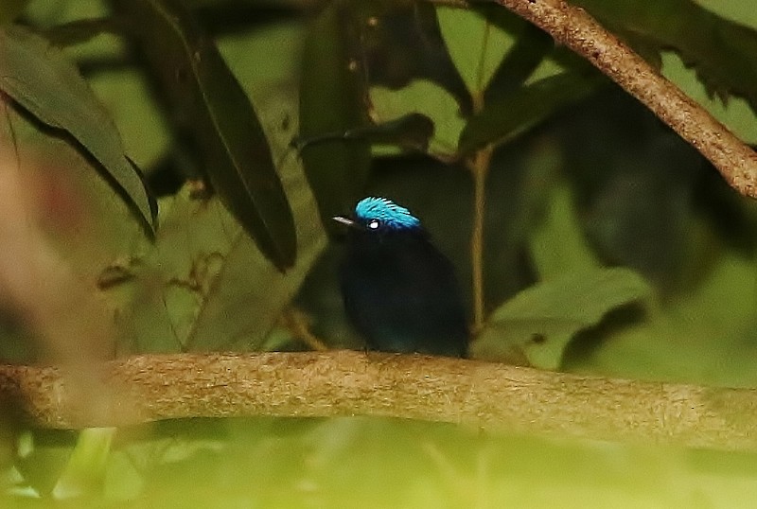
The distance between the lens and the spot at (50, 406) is 21 inches.
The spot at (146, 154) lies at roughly 29 inches from the camera.
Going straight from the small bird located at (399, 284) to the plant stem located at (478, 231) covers 3 inches.
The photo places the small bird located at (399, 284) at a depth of 30 inches.
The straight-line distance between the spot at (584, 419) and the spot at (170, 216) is 9 inches.
